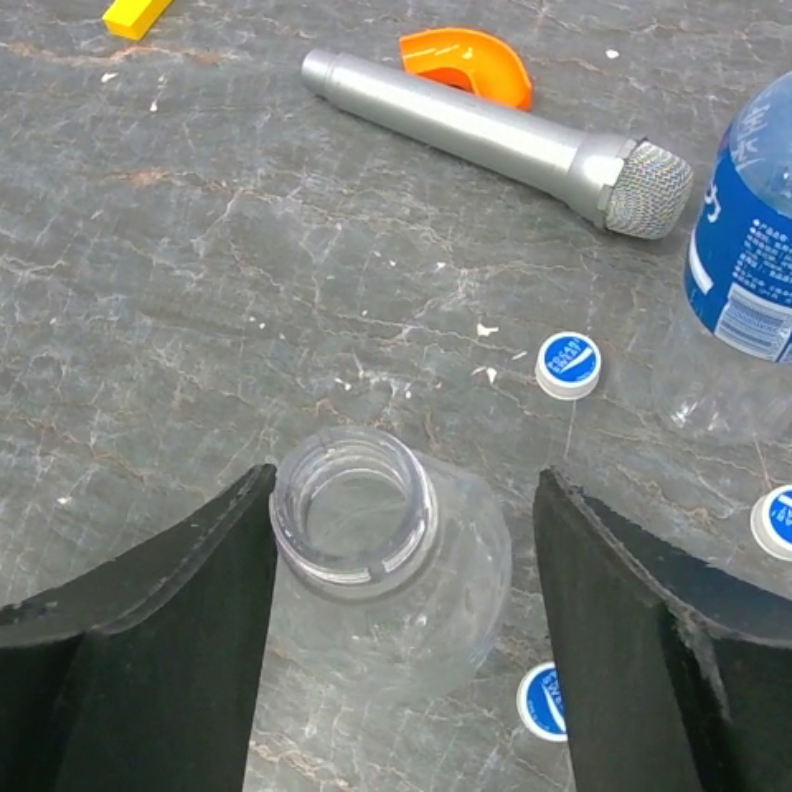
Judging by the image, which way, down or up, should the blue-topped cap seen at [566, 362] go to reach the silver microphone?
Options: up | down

up

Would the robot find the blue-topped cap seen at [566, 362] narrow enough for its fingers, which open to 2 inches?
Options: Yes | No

Yes

